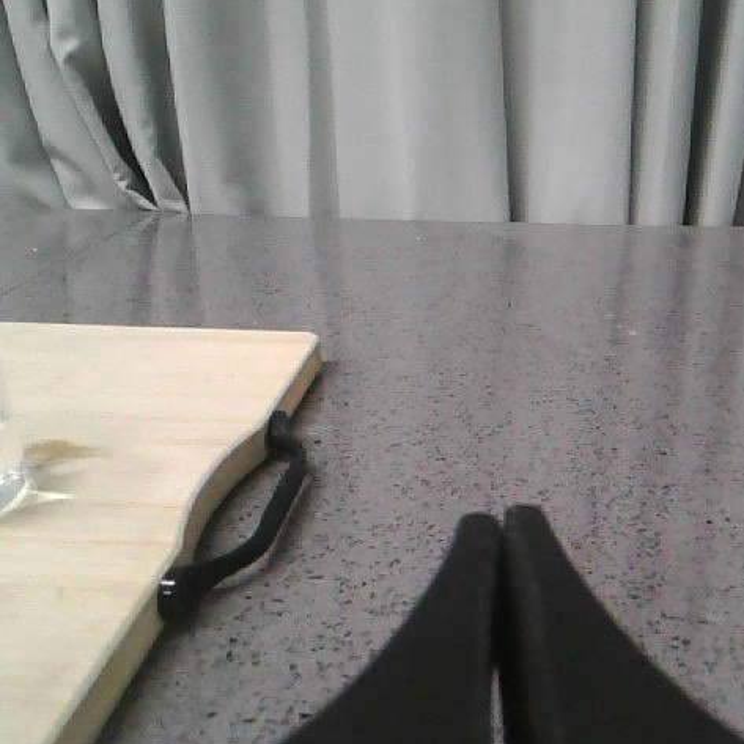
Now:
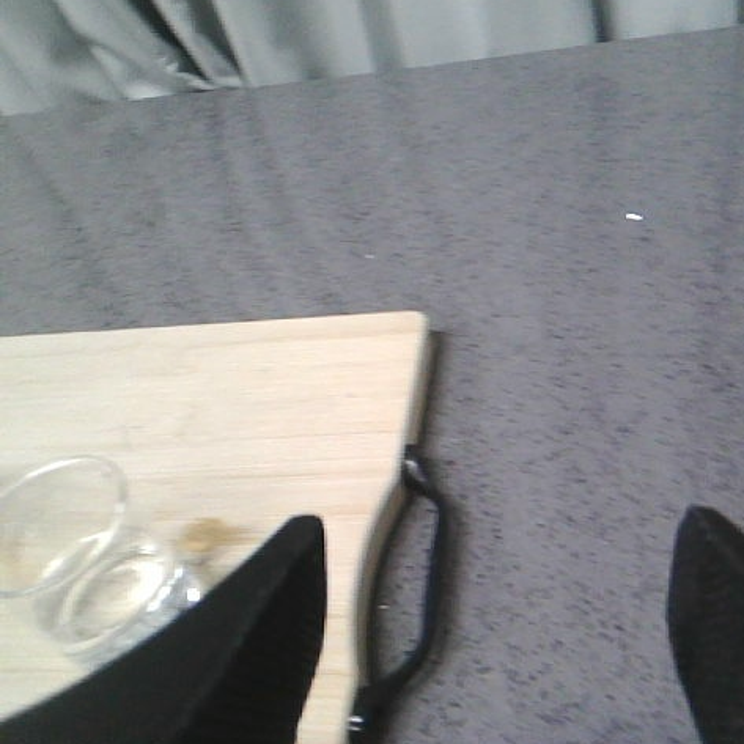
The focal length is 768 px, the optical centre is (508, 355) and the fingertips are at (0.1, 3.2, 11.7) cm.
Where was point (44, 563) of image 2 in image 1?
out of view
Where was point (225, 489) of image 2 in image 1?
[82, 423]
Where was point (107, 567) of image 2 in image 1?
out of view
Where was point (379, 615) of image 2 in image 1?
[217, 535]
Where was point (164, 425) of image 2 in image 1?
[32, 381]
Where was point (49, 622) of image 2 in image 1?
out of view
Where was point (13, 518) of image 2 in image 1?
out of view
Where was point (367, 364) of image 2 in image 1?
[252, 358]
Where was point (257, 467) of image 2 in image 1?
[119, 412]
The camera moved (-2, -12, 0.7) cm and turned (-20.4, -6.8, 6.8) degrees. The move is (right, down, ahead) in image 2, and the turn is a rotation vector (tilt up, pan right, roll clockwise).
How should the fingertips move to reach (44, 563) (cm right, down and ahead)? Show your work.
In image 1: out of view, so can't triangulate
Estimated depth ≈ 26.1 cm
Right of the camera ≈ -15.6 cm
Down from the camera ≈ 7.0 cm
Offset = (right, down, depth) - fingertips = (-15.6, 7.0, 26.1) - (0.1, 3.2, 11.7) = (-15.7, 3.8, 14.4) cm
Would the fingertips close on that exact spot? no
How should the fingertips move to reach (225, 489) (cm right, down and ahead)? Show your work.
In image 1: (82, 423)
Lens distortion: small
Without the rotation = (82, 423) rotated by (20.4, 6.8, -6.8) degrees = (182, 193)
Parallax in y = 193 - 489 = -296 px
Pixels from centre = 193 - 355 = -162 px
Depth = (focal length * move down - pixels from centre * move ahead) / parallax = (768 * (-12) - (-162) * 0.7) / (-296) = (-9216 - (-113.4)) / (-296) = -9102.6 / (-296) = 30.8 cm
Right of the camera = (x - centre x) * depth / focal length = (225 - 508) * 30.8 / 768 = -11.3 cm
Down from the camera = (y - centre y) * depth / focal length = (489 - 355) * 30.8 / 768 = 5.4 cm
Offset = (right, down, depth) - fingertips = (-11.3, 5.4, 30.8) - (0.1, 3.2, 11.7) = (-11.4, 2.2, 19.1) cm
Would the fingertips close on that exact spot? no
